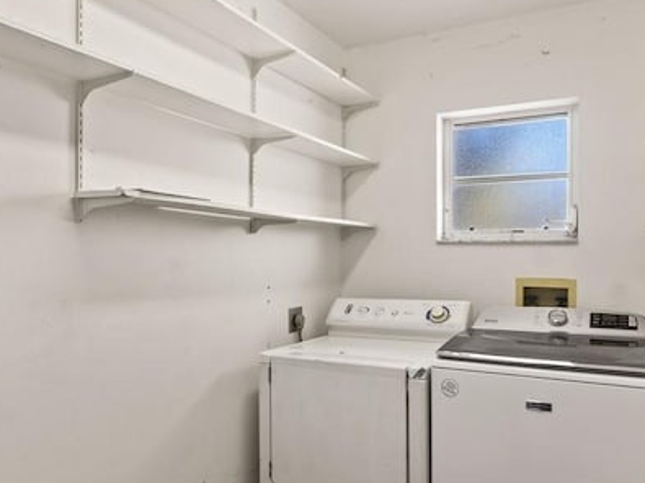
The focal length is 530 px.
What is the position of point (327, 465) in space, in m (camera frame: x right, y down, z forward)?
(0.02, 0.84, 1.92)

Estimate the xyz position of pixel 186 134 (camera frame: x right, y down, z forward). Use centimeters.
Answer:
(-49, -38, 193)

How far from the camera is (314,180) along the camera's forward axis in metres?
2.68

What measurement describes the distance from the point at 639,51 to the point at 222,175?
1.85 meters

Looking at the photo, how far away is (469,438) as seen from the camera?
66.9 inches

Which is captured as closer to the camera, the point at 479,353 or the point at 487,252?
the point at 479,353

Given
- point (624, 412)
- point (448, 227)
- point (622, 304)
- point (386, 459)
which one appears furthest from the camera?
point (448, 227)

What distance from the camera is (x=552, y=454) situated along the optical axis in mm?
1577

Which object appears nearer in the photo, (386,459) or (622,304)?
(386,459)

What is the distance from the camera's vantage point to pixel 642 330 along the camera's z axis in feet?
6.68

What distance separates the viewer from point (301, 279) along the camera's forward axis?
8.35 ft

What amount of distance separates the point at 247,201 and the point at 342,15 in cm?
106

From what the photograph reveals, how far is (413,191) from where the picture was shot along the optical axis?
2.74 meters

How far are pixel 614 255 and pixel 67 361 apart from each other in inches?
85.9

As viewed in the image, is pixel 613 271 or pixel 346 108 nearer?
pixel 613 271

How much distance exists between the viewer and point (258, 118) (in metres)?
1.92

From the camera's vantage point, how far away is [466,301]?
2.51 meters

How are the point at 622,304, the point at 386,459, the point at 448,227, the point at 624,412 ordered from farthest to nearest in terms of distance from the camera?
the point at 448,227 → the point at 622,304 → the point at 386,459 → the point at 624,412

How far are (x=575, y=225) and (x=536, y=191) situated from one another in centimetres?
26

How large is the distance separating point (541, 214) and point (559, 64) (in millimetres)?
685

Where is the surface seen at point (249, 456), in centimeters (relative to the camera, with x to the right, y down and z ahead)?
(-31, 91, 218)

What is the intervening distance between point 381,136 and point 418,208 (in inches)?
17.5

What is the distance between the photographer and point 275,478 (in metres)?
2.03
